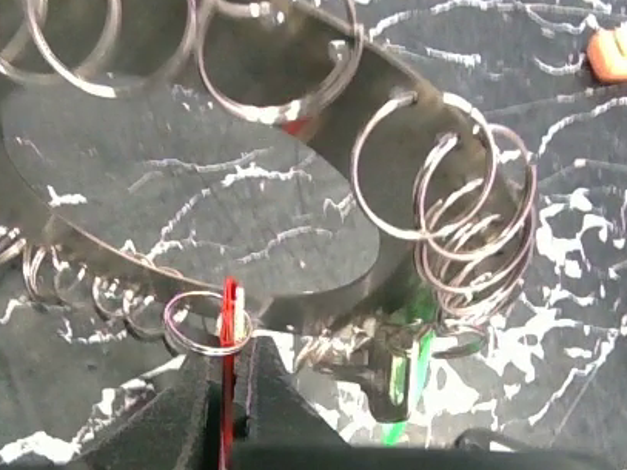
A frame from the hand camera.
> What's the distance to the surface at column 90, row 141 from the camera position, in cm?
The surface at column 90, row 141 sits about 23.1cm away.
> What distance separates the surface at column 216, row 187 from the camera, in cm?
24.1cm.
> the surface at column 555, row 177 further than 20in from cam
no
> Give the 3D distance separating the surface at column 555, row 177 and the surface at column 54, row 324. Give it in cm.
Roughly 21.5cm.
